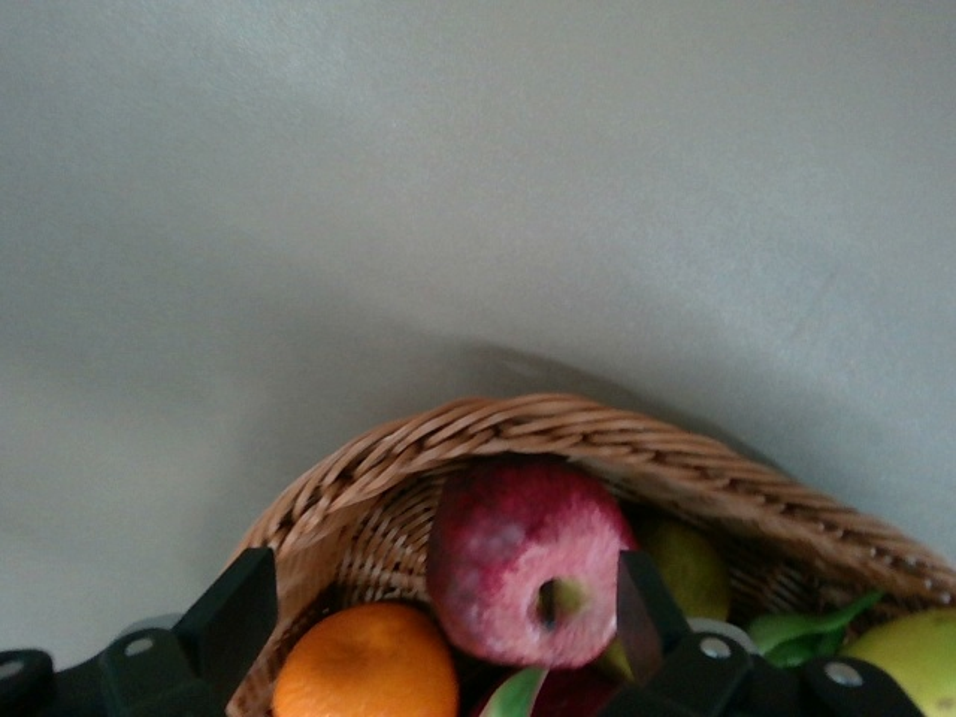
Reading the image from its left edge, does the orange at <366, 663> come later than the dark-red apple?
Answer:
No.
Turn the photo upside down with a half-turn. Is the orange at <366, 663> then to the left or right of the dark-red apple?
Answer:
Right.
